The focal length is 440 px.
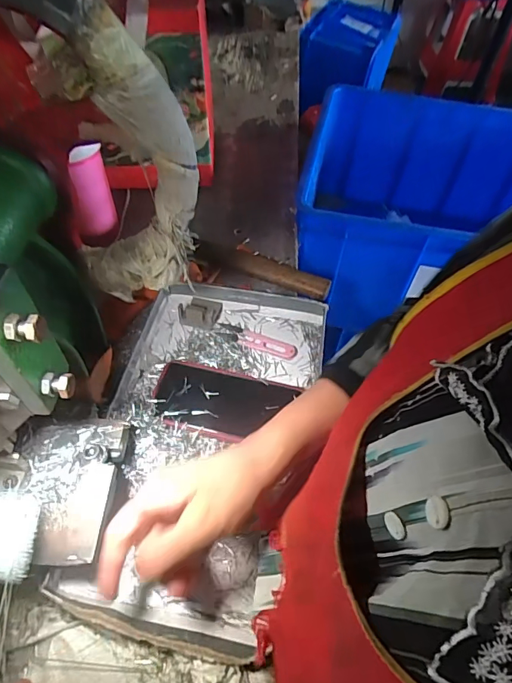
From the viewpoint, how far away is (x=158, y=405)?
455mm

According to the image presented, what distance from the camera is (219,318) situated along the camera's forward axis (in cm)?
55.3

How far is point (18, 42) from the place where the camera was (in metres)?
0.520

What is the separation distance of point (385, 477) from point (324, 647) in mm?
102

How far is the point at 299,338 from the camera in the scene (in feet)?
1.772

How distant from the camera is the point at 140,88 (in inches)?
11.40

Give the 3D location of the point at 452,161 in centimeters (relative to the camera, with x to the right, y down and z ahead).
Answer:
(38.8, -35.5, 86.5)

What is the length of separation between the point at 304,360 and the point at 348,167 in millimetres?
632

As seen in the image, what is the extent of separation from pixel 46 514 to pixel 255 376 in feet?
0.821

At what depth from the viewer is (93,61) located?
278mm

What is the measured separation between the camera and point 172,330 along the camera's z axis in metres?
0.543

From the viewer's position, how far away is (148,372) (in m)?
0.502

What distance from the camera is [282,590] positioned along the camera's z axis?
11.84 inches

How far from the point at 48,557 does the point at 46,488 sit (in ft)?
0.171

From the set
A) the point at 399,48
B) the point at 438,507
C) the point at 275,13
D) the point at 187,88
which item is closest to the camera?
the point at 438,507

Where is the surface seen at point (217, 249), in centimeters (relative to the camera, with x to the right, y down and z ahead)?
(-5.4, -12.7, 61.0)

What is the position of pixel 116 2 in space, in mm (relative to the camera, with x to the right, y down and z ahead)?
(-188, -457, 590)

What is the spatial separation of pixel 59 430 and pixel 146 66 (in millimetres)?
290

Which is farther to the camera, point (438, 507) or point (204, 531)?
point (204, 531)

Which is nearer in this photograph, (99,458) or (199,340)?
(99,458)

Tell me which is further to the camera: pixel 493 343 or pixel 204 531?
pixel 204 531

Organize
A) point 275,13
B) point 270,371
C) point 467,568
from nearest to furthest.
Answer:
point 467,568 < point 270,371 < point 275,13

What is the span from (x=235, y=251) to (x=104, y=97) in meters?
0.330
